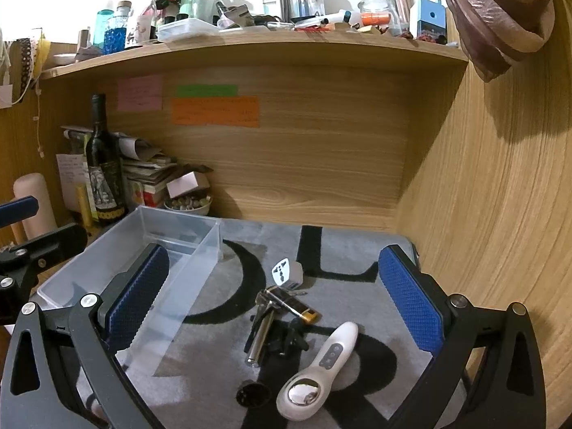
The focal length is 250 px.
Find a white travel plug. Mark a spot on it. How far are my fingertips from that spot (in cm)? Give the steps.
Where the fingertips would meet: pixel (274, 247), depth ~ 12.9 cm
White travel plug: pixel (287, 272), depth ~ 33.7 cm
Ahead = object depth - fingertip depth = 33.7 - 12.9 = 20.8 cm
Right of the fingertips ~ 2.1 cm
Down from the fingertips ~ 9.7 cm
Distance = sqrt(ahead**2 + right**2 + down**2) = sqrt(20.8**2 + 2.1**2 + 9.7**2) = 23.0 cm
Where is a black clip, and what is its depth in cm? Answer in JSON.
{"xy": [291, 339], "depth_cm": 24.5}
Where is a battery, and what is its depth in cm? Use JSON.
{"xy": [300, 309], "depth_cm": 29.5}
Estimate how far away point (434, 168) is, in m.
0.349
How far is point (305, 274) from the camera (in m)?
0.381
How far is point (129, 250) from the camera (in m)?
0.371
